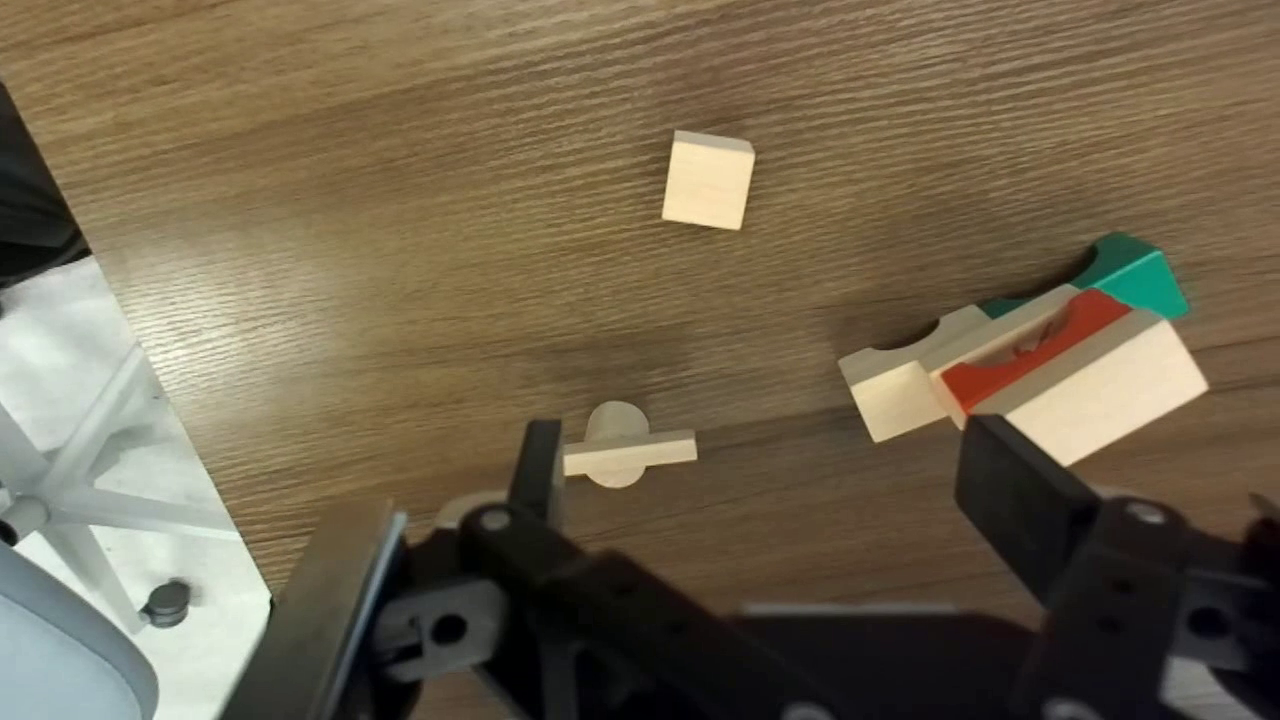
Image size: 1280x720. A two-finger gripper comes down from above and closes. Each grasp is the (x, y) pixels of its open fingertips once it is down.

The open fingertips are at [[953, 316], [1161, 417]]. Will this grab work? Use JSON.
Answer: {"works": true}

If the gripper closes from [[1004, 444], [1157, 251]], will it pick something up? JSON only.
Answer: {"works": true}

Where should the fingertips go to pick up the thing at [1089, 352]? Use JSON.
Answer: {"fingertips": [[931, 436], [1184, 324]]}

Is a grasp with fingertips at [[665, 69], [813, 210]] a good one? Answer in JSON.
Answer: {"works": false, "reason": "slips"}

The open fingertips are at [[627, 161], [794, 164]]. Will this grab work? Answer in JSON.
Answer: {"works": true}

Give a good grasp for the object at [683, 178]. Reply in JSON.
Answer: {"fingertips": [[642, 167], [772, 189]]}

